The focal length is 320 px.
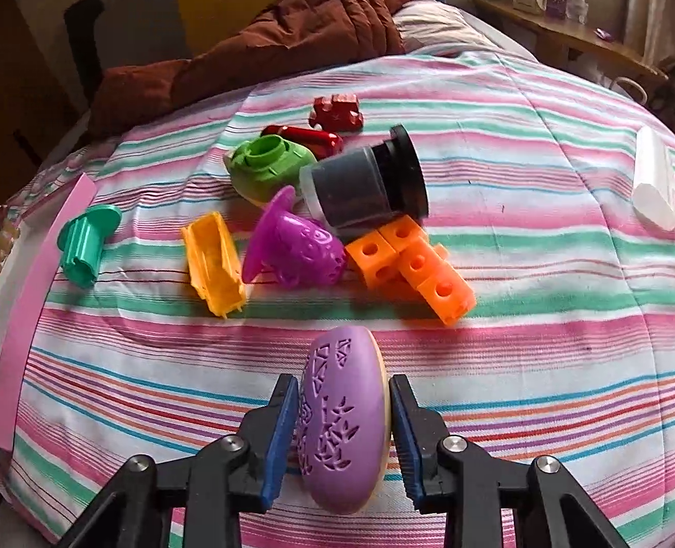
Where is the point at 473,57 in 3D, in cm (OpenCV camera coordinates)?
(18.6, -30.8, 34.1)

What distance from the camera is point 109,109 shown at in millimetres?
346

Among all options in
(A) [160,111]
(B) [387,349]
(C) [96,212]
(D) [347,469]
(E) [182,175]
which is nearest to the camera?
(D) [347,469]

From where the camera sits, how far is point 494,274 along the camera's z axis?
0.533 feet

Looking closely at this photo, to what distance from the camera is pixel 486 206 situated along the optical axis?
0.194 meters

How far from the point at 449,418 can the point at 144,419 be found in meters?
0.158

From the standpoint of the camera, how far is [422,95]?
0.288 metres

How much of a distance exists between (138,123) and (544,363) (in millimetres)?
546

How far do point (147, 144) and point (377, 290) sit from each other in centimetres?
35.3

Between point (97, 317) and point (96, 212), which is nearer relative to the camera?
point (97, 317)

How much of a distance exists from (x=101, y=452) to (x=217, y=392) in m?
0.091

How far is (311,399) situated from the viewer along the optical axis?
0.105 metres

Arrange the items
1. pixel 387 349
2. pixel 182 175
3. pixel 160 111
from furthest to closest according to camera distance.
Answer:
pixel 160 111, pixel 182 175, pixel 387 349

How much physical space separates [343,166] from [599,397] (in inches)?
7.24

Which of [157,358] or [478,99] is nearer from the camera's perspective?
[157,358]

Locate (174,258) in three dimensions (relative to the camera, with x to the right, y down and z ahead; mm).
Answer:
(-114, -12, 203)

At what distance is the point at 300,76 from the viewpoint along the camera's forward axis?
34.5cm

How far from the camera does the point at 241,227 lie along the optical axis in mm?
212

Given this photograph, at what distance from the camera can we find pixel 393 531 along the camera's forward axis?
0.097 m

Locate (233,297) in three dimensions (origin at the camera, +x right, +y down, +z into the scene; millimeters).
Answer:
(-57, 12, 170)

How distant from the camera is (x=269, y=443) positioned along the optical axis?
0.077 m

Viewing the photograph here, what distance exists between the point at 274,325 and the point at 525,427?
0.442 ft

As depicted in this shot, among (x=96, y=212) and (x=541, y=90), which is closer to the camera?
(x=96, y=212)
